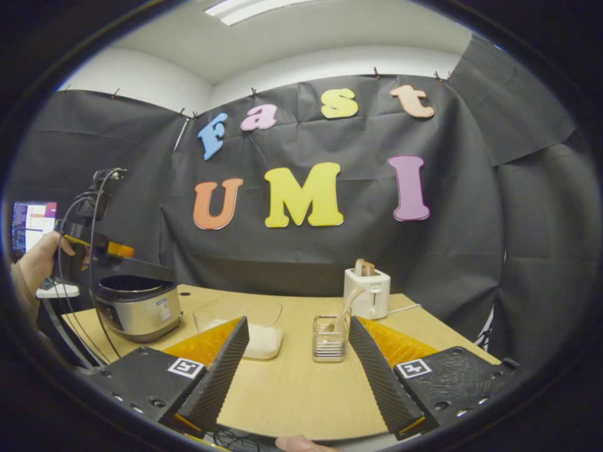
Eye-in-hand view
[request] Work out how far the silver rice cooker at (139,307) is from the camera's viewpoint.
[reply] Roughly 33.0 cm from the viewpoint.
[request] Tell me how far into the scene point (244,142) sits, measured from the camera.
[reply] Somewhere near 104.6 cm.
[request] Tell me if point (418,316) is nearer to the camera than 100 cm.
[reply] Yes
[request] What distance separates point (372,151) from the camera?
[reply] Point (372,151) sits about 84.1 cm away.
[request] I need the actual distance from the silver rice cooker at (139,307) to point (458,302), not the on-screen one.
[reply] Straight line: 110.4 cm.
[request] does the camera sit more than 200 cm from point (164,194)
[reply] No
